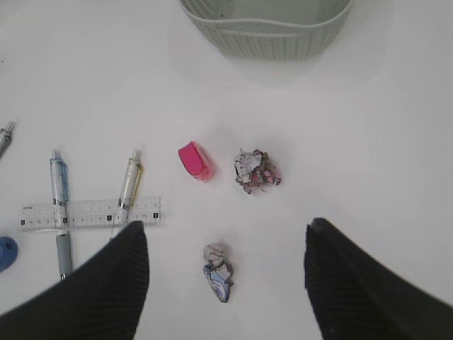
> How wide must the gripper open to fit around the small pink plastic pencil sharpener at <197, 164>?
Best guess: 2.3 centimetres.
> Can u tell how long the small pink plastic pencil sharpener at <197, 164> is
Looks like 4.0 centimetres.
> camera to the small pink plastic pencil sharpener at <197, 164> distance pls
32.3 centimetres from the camera.
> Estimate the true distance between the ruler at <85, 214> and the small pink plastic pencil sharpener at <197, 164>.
Approximately 13.6 centimetres.
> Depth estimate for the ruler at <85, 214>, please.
Estimated at 36.3 centimetres.
